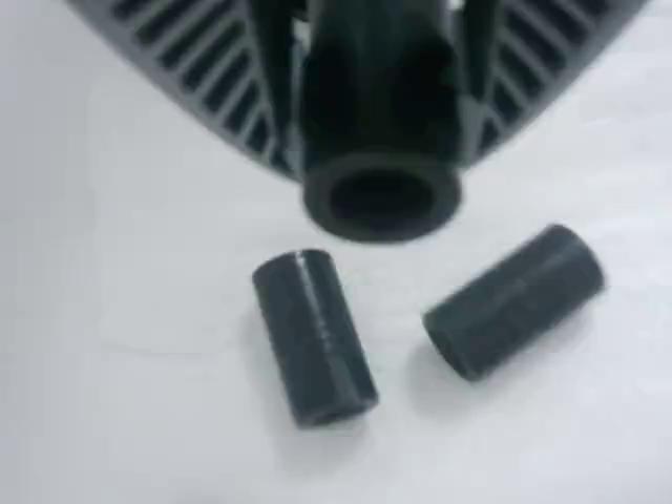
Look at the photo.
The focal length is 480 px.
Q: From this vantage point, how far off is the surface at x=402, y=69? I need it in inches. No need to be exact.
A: 3 inches
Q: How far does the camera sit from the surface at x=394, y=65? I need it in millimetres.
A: 76 millimetres
